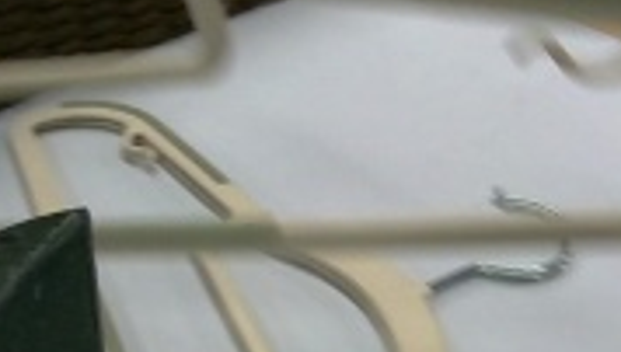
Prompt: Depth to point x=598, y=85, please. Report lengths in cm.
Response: ~40.4 cm

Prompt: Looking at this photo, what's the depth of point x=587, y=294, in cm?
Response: ~30.4 cm

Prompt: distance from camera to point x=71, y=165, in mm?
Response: ~391 mm

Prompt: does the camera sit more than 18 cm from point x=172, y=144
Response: Yes

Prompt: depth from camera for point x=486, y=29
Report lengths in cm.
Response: ~47.5 cm

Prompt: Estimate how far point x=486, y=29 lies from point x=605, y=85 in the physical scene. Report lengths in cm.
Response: ~8.9 cm

